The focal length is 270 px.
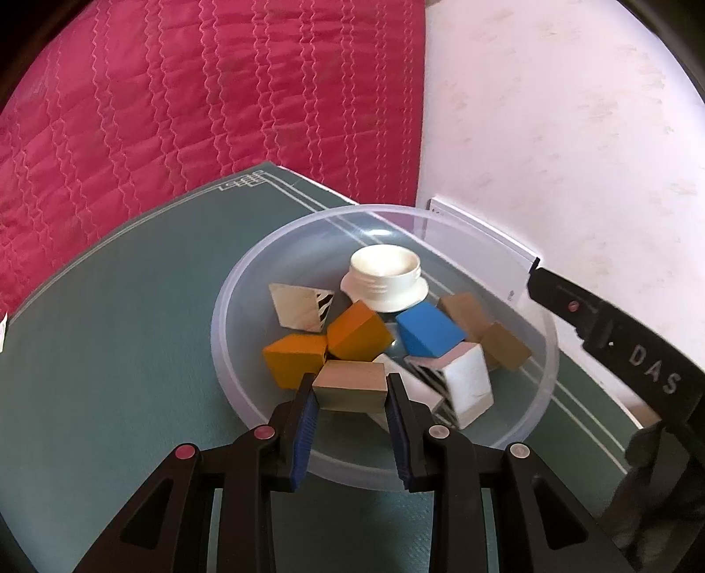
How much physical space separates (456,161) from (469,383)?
756mm

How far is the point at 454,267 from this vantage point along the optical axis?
0.763ft

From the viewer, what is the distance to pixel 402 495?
11.4cm

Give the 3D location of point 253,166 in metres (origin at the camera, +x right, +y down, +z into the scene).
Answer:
(-0.189, -0.268, 0.433)

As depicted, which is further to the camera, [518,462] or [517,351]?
[517,351]

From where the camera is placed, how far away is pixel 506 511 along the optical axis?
0.166 feet

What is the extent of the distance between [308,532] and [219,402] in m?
0.093

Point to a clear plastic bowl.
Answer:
[229, 309]

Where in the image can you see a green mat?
(110, 309)

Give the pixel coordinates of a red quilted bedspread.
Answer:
[176, 96]

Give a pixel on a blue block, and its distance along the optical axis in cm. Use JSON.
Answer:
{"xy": [428, 331], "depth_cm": 15.6}

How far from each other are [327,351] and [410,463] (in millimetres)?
75

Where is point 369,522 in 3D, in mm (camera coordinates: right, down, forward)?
(7, 105, 104)

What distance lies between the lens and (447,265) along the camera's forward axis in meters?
0.234

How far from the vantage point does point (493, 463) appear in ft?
0.219

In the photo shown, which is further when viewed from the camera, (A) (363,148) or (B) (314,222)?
(A) (363,148)

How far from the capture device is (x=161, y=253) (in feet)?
0.832

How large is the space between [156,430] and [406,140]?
82.2 cm

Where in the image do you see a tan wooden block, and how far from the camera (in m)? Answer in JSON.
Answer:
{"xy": [350, 388], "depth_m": 0.107}

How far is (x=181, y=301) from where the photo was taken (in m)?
0.204

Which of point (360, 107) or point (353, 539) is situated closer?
point (353, 539)

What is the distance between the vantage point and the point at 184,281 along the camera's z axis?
0.221 metres
